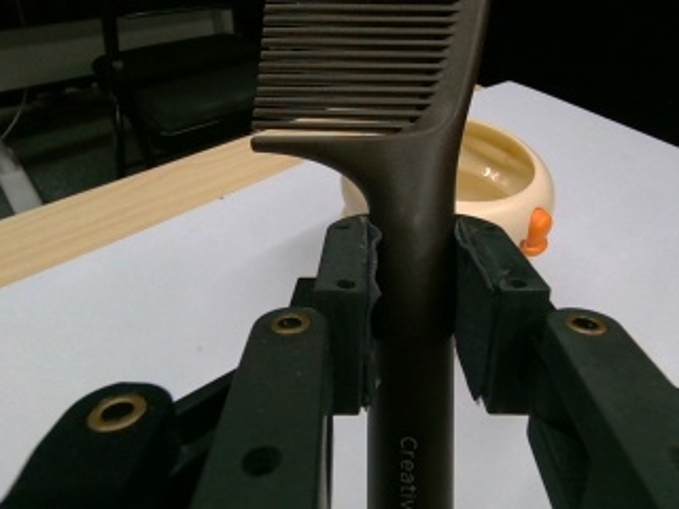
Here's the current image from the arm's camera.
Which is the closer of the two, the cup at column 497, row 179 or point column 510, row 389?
point column 510, row 389

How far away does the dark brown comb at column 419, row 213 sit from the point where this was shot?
approx. 98 millimeters

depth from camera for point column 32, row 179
approx. 1498 millimeters

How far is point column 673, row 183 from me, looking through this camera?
approx. 393 millimeters

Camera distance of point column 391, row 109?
approx. 101 millimeters

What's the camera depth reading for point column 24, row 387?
approx. 230 millimeters

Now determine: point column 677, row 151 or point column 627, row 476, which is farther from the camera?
point column 677, row 151

